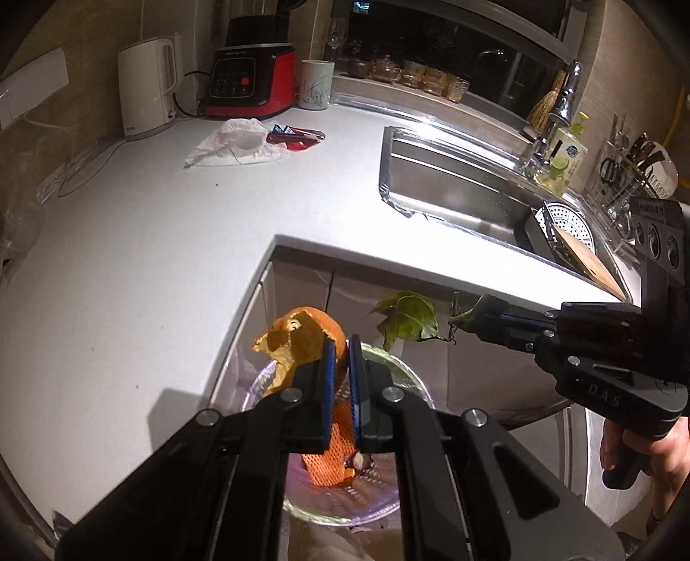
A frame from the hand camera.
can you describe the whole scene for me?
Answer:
it's a kitchen corner with a light countertop, a few appliances along the back and a metal sink under a dark window. in the foreground, one black gripper holds a piece of orange peel over a basket, and another on the right holds some green leaves. a person's hand is partly visible at the right edge.
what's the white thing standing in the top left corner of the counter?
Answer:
it's a white electric kettle.
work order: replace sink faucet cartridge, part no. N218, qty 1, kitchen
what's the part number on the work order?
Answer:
part no. N218
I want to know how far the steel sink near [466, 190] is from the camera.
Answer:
26.2 inches
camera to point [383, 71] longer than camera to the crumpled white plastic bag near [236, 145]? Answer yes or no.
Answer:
yes
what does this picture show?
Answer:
a kitchen with a pale countertop and a sink, where black grippers are holding scraps above a waste basket.
